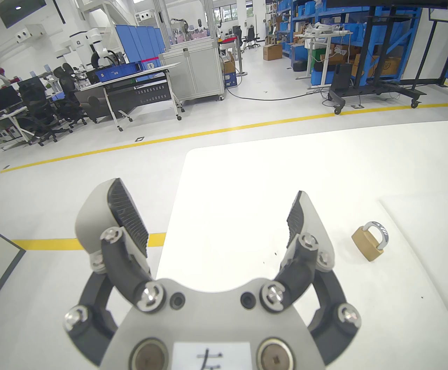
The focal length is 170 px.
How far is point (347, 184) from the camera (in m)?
0.347
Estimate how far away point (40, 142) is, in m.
3.121
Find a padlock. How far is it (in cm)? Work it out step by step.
Pixel: (367, 242)
Endpoints: (362, 226), (382, 253)
Span in pixels = √((382 − 362)² + (253 − 226)²) = 34 px
Actual span ≈ 4.4 cm
Distance from the camera = focal length × actual span / span in pixels = 170 × 4.4 / 34 = 22.0 cm
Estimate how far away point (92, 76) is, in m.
2.594
